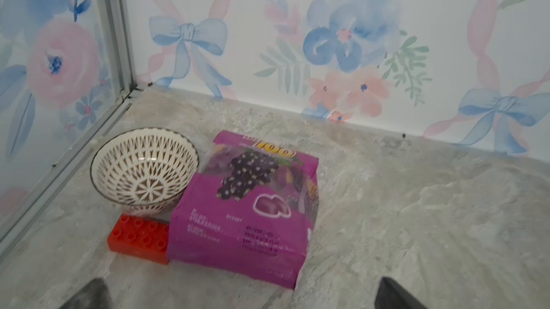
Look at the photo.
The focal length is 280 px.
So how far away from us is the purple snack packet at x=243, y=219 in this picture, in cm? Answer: about 26.0 cm
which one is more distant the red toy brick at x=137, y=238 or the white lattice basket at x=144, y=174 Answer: the white lattice basket
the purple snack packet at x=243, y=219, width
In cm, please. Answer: about 13.3 cm
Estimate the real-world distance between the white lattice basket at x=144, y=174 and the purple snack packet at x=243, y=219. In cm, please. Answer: about 15.3 cm
